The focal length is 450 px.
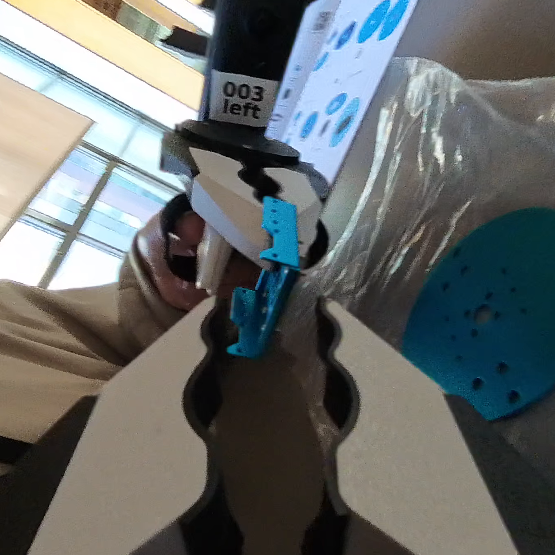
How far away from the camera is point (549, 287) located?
0.14 meters

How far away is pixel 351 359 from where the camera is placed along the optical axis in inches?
4.04

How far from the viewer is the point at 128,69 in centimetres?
473.2

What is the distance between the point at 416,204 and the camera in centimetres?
23.4

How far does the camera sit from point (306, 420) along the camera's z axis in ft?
0.78

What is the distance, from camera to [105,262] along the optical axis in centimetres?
303.7

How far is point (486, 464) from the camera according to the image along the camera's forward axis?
2.89 inches

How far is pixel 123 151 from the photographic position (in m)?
4.28

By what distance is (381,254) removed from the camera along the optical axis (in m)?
0.24
